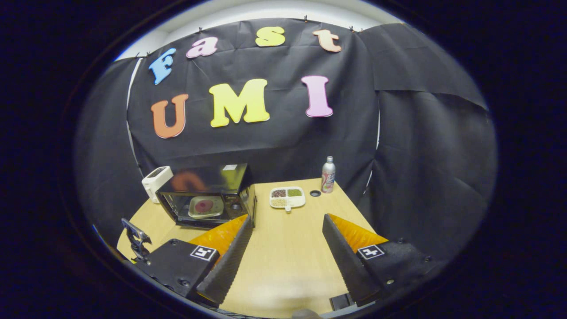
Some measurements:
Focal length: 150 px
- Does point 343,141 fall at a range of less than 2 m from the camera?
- Yes
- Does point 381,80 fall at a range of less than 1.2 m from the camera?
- Yes
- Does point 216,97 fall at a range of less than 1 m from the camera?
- Yes
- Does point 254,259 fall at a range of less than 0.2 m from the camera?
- No
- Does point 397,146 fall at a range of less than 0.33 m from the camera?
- No
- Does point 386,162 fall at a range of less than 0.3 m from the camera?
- No
